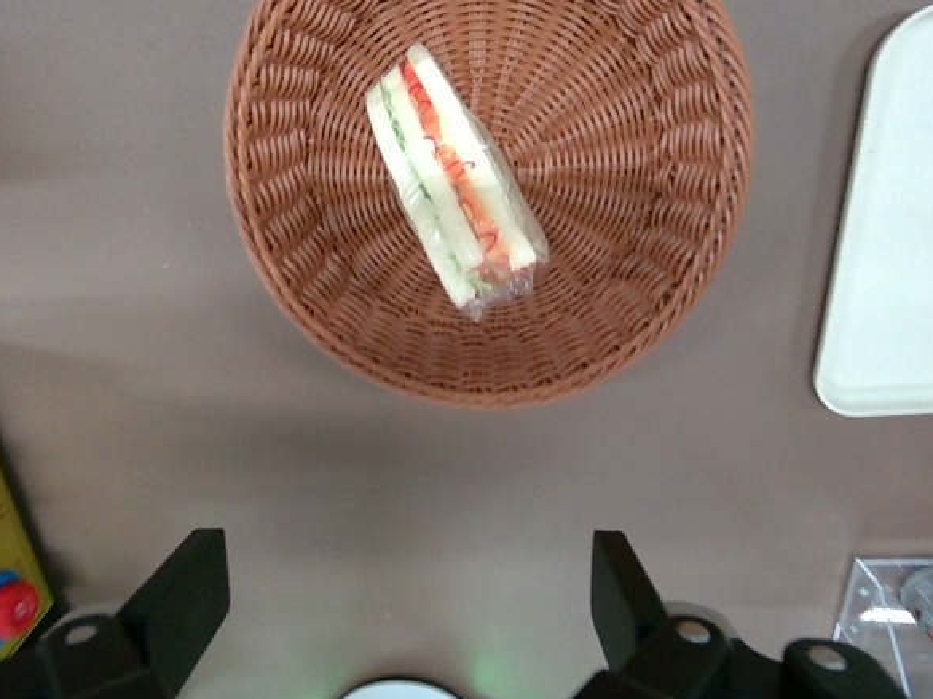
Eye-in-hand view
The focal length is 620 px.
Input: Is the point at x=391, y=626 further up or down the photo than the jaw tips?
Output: In the photo, the point at x=391, y=626 appears further down.
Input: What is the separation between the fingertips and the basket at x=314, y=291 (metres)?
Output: Looks like 0.257 metres.
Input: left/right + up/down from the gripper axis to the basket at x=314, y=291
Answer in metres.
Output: It's 0.079 metres to the left and 0.044 metres up in the gripper's frame.
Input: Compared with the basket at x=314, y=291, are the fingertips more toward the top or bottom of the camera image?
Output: The fingertips are closer to the bottom edge than the basket at x=314, y=291.
